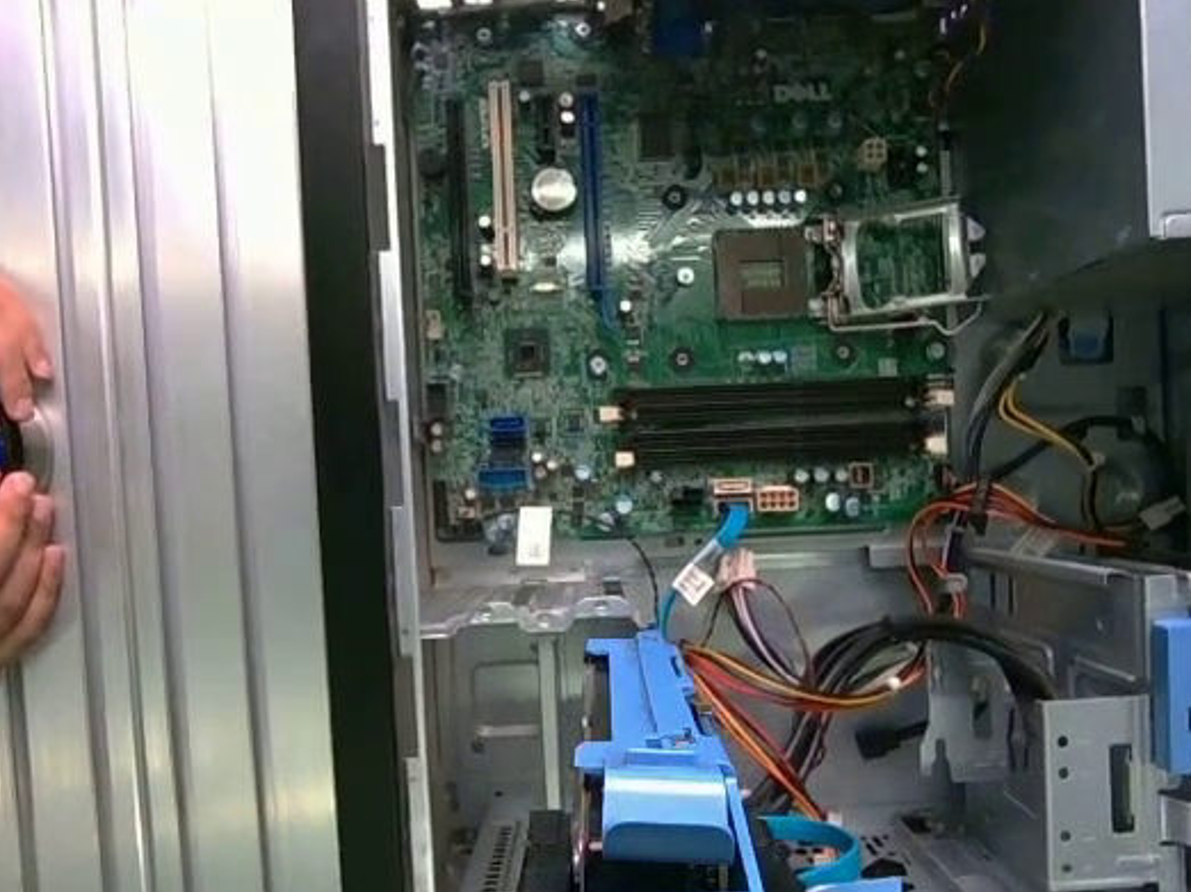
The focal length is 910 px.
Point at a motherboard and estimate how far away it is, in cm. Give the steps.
Pixel: (665, 213)
Edge pixels: (674, 29), (695, 530)
Apparent size = sqrt((695 - 674)^2 + (530 - 29)^2) = 501 px
True size: about 22.8 cm
Distance from the camera = focal length * true size / apparent size = 910 * 22.8 / 501 = 41.4 cm
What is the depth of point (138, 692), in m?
0.444
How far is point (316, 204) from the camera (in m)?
0.262
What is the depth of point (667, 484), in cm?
41.8
